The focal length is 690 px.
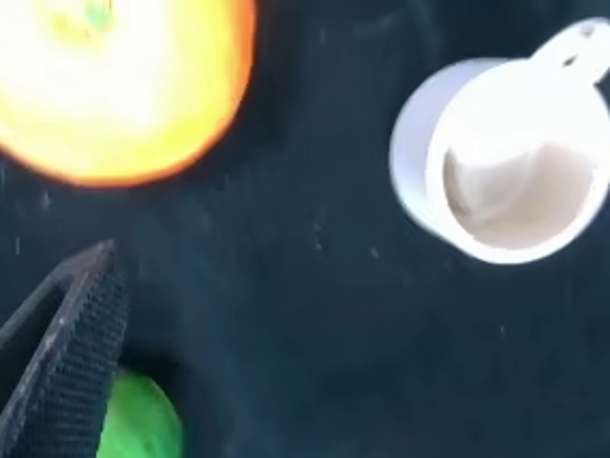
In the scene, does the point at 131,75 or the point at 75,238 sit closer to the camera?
the point at 131,75

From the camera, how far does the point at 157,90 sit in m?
0.15

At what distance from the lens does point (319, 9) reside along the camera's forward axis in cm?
20.1

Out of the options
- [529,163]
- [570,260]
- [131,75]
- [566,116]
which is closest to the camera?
[131,75]

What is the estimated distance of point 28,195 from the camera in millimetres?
196

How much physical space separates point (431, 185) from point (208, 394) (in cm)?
9.7

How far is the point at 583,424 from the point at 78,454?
0.21 metres

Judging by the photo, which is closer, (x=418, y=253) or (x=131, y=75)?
(x=131, y=75)

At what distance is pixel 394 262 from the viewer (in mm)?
223

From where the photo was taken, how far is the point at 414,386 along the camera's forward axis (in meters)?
0.23

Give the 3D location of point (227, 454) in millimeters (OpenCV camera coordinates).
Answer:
(-25, 74, 223)

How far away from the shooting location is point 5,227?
0.20 meters

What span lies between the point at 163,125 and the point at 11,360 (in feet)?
0.24

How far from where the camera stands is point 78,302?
4.04 inches

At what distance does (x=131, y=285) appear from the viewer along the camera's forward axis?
206 mm

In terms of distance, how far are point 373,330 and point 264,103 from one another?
8.1 cm

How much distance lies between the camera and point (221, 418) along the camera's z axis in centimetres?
22.0

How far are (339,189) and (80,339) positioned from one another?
124mm

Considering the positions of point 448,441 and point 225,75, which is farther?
point 448,441

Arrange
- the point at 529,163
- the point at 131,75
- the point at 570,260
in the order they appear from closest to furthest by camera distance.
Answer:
1. the point at 131,75
2. the point at 529,163
3. the point at 570,260

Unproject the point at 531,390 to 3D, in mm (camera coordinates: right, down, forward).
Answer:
(82, 59, 245)

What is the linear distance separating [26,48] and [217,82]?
0.04 metres

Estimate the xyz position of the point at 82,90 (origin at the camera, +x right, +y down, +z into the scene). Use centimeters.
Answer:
(-4.5, -2.8, 14.4)
